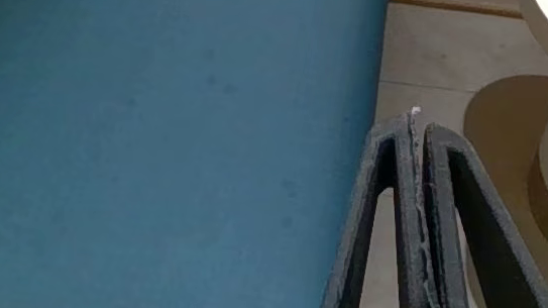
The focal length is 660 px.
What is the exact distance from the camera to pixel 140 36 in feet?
2.598

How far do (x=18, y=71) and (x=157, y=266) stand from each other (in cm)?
31.3

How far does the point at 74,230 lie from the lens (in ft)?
1.955

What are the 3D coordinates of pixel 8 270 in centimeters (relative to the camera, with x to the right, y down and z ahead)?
(-21.7, 9.7, 56.7)

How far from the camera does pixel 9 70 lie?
0.750 metres

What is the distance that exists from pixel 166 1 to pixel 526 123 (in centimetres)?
81.7

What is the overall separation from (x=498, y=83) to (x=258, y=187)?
0.940 m

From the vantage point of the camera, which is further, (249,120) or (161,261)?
(249,120)

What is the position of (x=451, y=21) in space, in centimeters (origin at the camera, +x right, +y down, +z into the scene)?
(44.9, -33.3, 162.5)

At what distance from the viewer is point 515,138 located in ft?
4.208

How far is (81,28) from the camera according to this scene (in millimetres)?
804

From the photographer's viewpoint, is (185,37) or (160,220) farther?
(185,37)

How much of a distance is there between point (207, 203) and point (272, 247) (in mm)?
78

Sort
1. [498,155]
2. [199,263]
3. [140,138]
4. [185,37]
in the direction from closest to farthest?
[199,263], [140,138], [185,37], [498,155]

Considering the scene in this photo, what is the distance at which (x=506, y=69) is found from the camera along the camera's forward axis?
4.916 feet

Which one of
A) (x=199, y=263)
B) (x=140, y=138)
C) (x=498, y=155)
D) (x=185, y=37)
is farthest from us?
(x=498, y=155)

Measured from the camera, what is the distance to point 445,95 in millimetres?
1440

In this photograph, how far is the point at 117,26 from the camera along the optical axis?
80.7cm

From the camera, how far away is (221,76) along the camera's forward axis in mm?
744

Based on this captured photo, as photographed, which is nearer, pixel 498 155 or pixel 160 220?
pixel 160 220

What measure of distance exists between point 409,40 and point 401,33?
0.103 feet

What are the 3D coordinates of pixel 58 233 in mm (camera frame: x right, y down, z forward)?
(-186, 70, 594)

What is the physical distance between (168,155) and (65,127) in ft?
0.366
